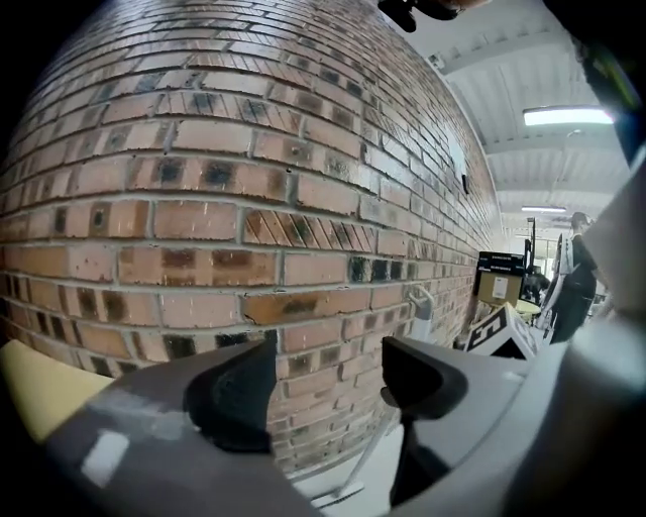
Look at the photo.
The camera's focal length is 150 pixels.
foreground pick, the point at x=227, y=342 vs the point at x=422, y=284: the point at x=227, y=342
proximity winner the point at x=293, y=224 vs the point at x=223, y=250: the point at x=223, y=250
nearest to cam (the point at x=195, y=223|the point at x=239, y=307): the point at x=195, y=223
the point at x=250, y=263 range from camera: 19 cm
estimated 3D distance, the point at x=195, y=223 to the point at x=422, y=284: 54 cm
estimated 3D distance, the point at x=227, y=342 to the point at x=293, y=224: 20 cm
line length the point at x=239, y=307 to the point at x=223, y=250: 8 cm
